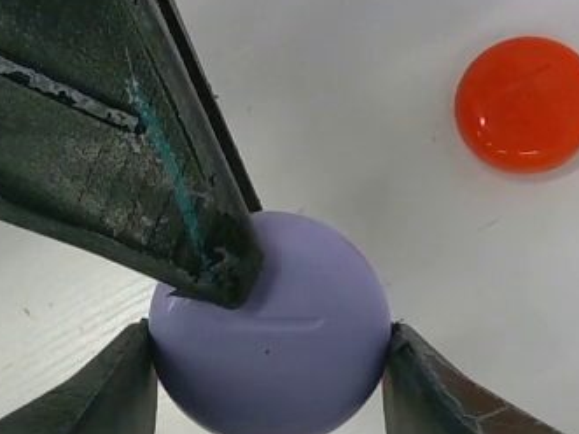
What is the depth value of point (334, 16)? 0.280m
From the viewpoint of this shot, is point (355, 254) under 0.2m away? yes
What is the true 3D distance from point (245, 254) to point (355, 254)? 0.023m
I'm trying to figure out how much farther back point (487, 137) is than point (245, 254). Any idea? 0.119m
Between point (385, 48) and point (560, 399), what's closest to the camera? point (560, 399)
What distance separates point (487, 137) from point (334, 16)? 0.083m
